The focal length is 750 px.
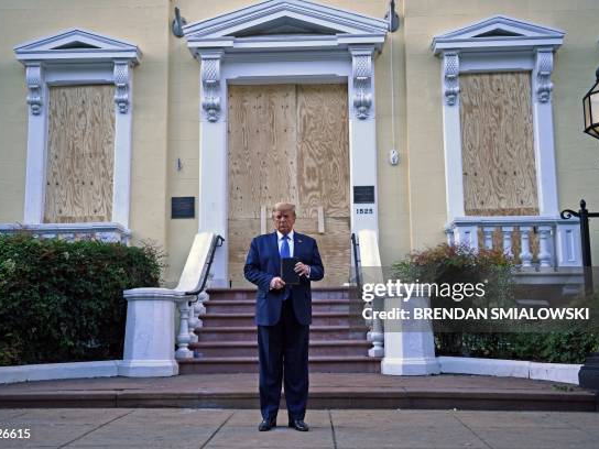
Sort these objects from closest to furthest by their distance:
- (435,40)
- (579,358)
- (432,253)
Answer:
1. (579,358)
2. (432,253)
3. (435,40)

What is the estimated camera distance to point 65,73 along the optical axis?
1290 cm

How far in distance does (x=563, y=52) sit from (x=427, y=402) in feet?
25.3

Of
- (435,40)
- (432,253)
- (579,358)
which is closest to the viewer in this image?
(579,358)

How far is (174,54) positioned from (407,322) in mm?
6651

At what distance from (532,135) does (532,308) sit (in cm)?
352

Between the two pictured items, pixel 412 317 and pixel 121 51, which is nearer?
pixel 412 317

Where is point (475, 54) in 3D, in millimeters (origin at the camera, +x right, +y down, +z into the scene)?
(2946, -2854, 12623)

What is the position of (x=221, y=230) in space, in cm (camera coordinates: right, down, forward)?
(-129, 10, 1247)

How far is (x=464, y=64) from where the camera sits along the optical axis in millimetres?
12659

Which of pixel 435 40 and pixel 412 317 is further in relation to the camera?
pixel 435 40

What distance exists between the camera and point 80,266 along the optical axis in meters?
9.72

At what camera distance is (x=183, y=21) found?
12.9m

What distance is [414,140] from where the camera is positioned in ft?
41.1

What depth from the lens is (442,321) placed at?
9.75 metres

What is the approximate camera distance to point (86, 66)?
42.2ft

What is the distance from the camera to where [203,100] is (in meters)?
12.8

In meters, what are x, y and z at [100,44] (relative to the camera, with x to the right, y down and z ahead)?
(-3.38, -3.06, 12.71)

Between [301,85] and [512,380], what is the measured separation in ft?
22.0

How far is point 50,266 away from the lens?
9.41m

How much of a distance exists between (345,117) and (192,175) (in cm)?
285

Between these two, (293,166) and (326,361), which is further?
(293,166)

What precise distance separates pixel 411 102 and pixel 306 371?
757 cm
